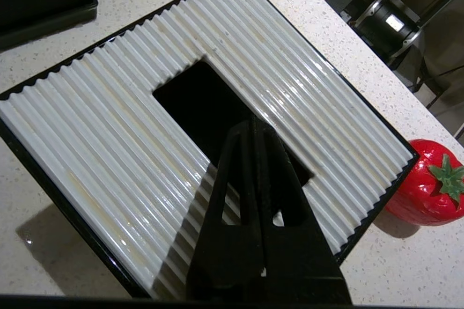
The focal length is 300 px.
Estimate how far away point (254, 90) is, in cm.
13.1
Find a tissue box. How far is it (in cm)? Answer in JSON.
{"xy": [121, 149], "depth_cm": 11.2}
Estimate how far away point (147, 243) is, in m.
0.103
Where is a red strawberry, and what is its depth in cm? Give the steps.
Location: (430, 189)
Opposite edges: (421, 225), (449, 149)
Apparent span = sqrt((449 - 421)**2 + (225 - 149)**2) = 81 px
Physical span ~ 7.1 cm
Distance from the camera = focal length * physical span / apparent span = 300 * 7.1 / 81 = 26.3 cm
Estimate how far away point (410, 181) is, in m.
0.251
